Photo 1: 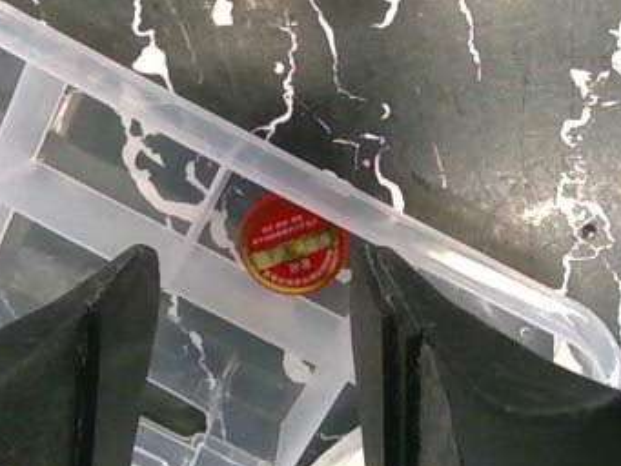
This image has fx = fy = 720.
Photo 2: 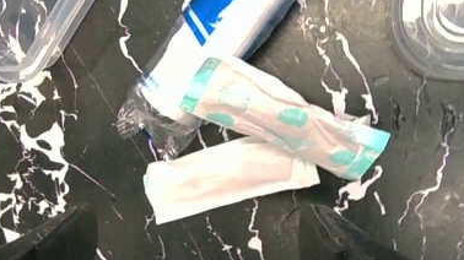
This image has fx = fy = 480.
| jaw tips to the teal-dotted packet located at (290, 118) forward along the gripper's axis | 2 inches. |
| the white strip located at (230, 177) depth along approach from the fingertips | 2 inches. |
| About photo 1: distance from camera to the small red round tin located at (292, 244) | 7 inches. |
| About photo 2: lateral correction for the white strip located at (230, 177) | Right. |
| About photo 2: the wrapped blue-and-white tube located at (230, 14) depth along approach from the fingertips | 3 inches. |
